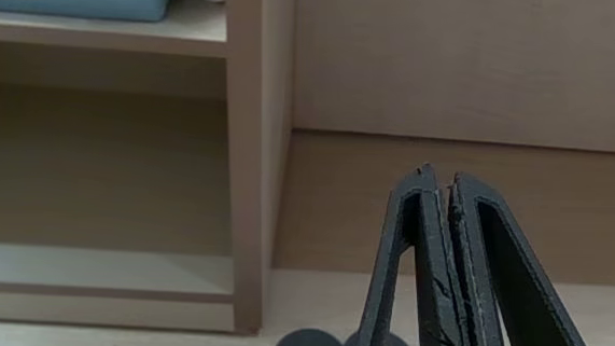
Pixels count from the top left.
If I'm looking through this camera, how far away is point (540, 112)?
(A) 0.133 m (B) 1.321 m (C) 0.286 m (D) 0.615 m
B
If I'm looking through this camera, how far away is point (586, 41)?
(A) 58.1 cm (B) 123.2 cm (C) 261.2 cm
B
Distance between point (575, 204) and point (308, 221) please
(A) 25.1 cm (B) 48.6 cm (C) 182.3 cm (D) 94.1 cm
B
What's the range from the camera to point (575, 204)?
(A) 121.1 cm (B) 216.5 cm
A
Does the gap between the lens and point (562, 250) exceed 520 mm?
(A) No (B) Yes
B
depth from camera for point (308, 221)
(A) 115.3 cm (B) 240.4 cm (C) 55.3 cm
A
